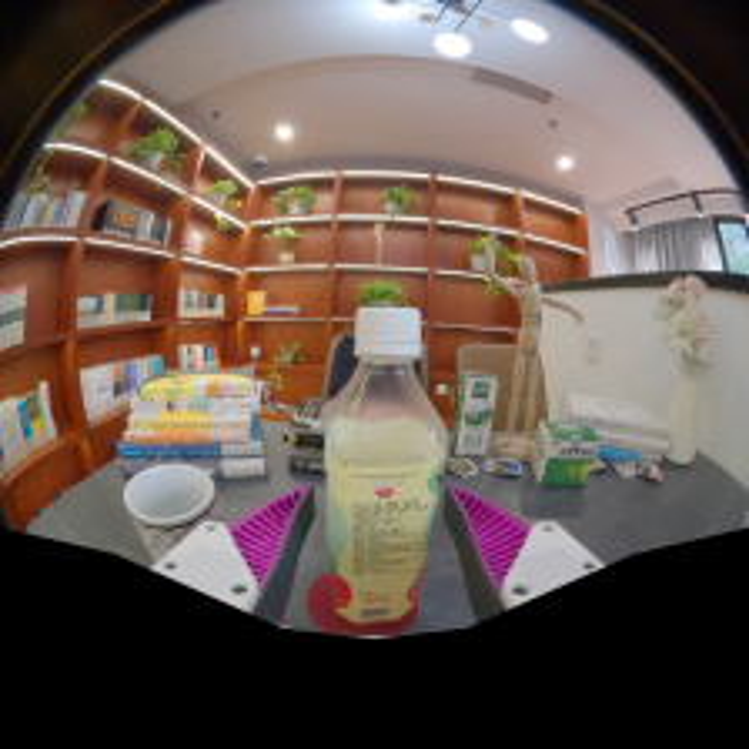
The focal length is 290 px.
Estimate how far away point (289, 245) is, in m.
2.352
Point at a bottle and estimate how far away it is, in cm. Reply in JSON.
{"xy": [386, 446], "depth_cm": 11.7}
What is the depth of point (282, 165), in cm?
212.0
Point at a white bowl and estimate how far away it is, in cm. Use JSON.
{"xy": [182, 493], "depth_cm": 18.9}
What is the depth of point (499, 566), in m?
0.072
